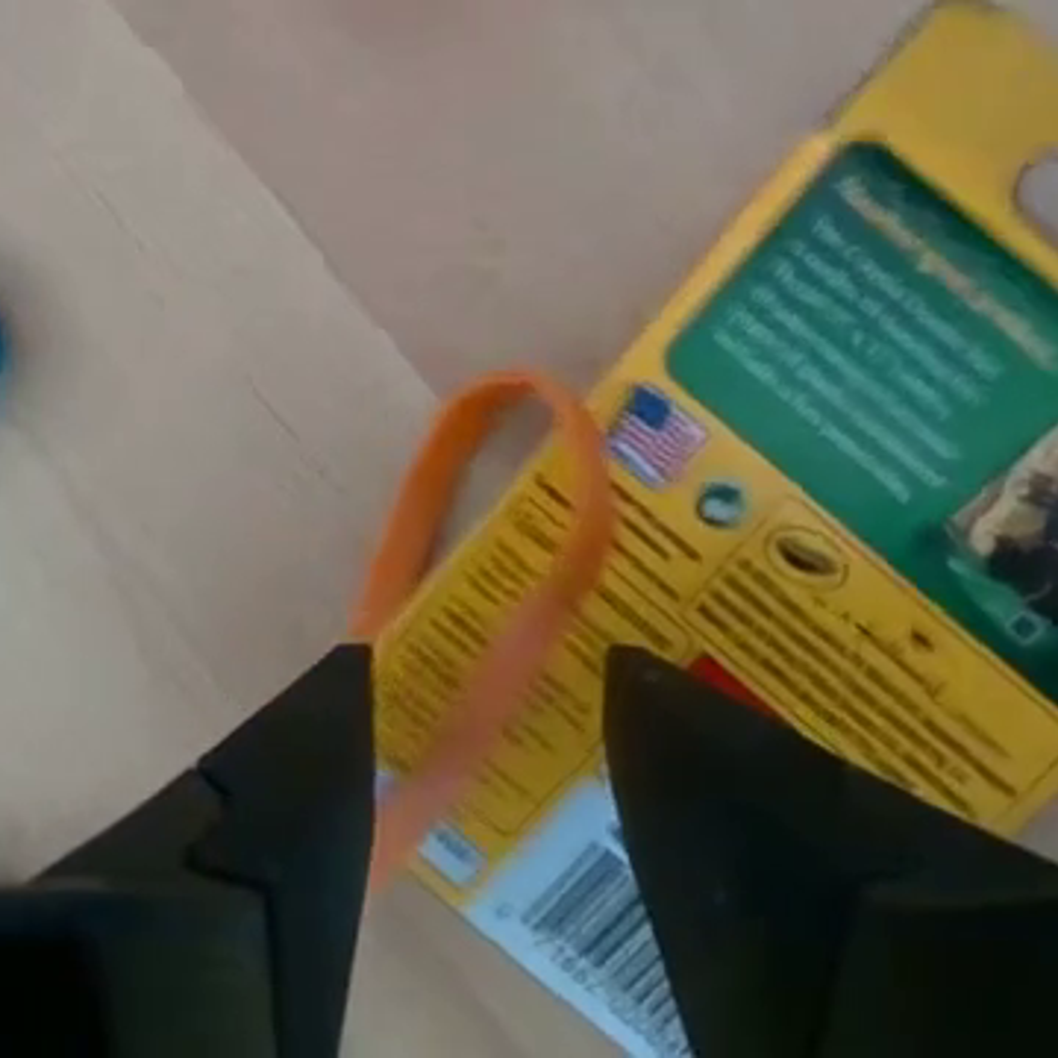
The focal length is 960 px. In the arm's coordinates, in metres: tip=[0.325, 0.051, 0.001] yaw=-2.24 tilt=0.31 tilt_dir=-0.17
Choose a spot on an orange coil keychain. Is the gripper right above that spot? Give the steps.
Orange coil keychain: pixel (492, 695)
Going straight down, the gripper lands at: (507, 677)
Gap right in the picture ≈ -0.002 m
Gap up in the picture ≈ -0.003 m
Picture right, in the arm's axes = (cos(yaw), sin(yaw)) = (cos(-2.24), sin(-2.24)) = (-0.620, -0.784)
Picture up, in the arm's axes = (-sin(yaw), cos(yaw)) = (0.784, -0.620)
Move = gap right × picture right + gap up × picture up = -0.002 × (-0.620, -0.784) + (-0.003) × (0.784, -0.620) = (-0.001, 0.003) m
New position = tip + move = (0.325, 0.051) + (-0.001, 0.003) = (0.324, 0.054) m
Length of the move = √((-0.001)² + 0.003²) = 0.003 m
Lined up (within 0.02 m)? 0.003 < 0.02, so yes
